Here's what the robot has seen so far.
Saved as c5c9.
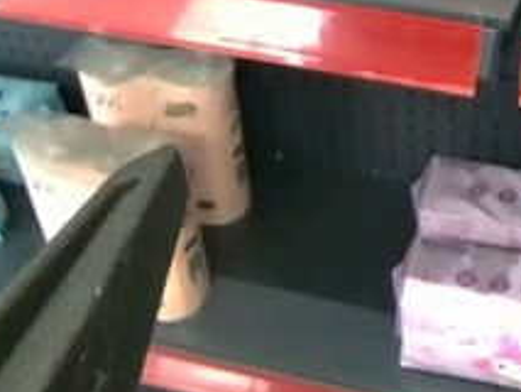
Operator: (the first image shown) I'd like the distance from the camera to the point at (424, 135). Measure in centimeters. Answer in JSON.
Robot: {"estimate_cm": 86.8}
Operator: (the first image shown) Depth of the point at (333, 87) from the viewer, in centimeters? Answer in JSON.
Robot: {"estimate_cm": 88.3}
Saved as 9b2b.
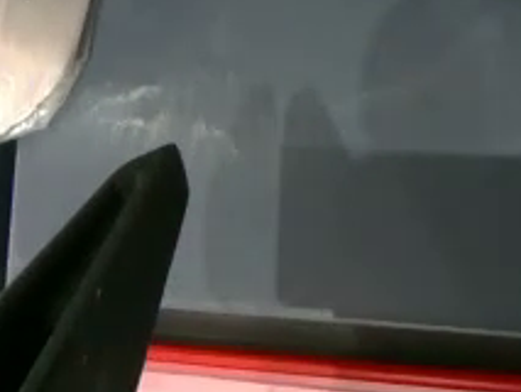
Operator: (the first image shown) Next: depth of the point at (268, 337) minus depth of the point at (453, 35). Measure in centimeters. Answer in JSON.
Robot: {"estimate_cm": 33.6}
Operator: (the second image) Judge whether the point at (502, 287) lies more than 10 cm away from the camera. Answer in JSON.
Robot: {"estimate": true}
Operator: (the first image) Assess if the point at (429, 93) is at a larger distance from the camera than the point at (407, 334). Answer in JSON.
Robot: {"estimate": true}
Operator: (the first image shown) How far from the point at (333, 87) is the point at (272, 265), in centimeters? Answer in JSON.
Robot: {"estimate_cm": 20.6}
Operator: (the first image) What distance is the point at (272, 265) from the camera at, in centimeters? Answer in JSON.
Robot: {"estimate_cm": 84.9}
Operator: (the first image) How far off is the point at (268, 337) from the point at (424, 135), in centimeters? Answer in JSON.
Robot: {"estimate_cm": 27.9}
